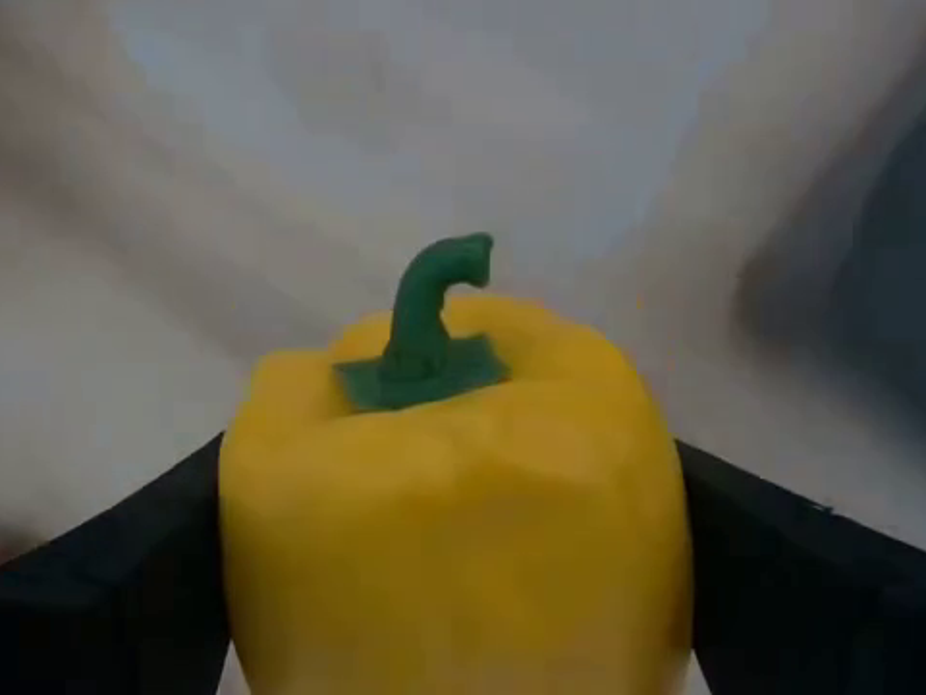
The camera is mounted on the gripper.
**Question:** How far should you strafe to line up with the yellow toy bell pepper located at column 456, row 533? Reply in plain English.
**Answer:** For the fingers to line up with the yellow toy bell pepper, the hand should shift 0.1 in left.

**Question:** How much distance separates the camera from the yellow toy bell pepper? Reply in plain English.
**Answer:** The yellow toy bell pepper sits 3.2 in from the camera.

